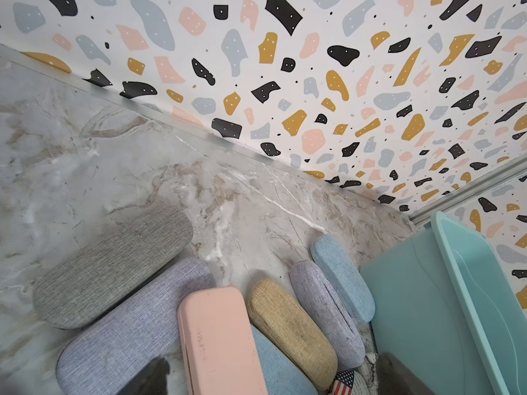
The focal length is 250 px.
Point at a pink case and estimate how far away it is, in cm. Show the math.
Position in the image: (223, 360)
Edges: (186, 372), (259, 361)
Size in pixels = √((259 - 186)² + (372 - 361)²) = 74 px
Real size ≈ 7.2 cm
Distance from the camera = focal length × real size / size in pixels = 250 × 7.2 / 74 = 24.3 cm
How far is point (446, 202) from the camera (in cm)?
71.9
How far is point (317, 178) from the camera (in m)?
0.584
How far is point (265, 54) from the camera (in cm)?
35.7
